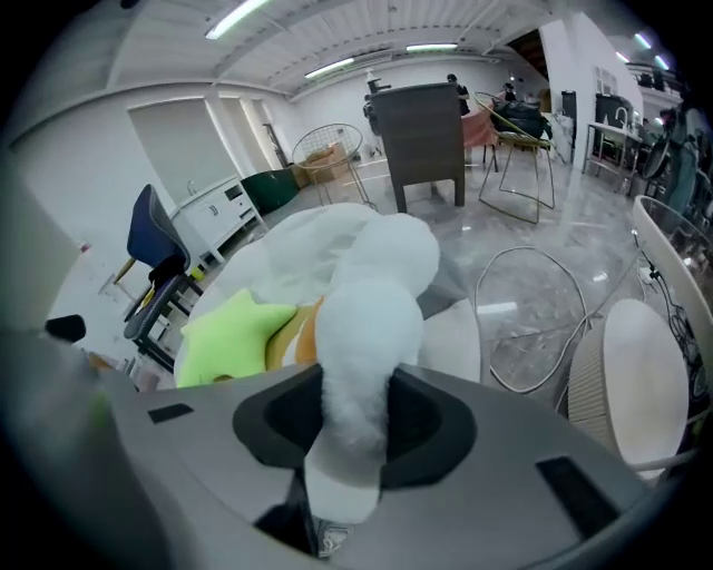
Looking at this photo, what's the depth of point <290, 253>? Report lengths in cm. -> 57.7 cm
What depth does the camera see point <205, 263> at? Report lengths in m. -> 1.707 m
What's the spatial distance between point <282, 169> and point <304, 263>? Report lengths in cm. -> 293.8 cm
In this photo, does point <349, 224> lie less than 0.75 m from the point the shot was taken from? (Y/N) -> Y
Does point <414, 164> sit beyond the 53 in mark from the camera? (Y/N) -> N
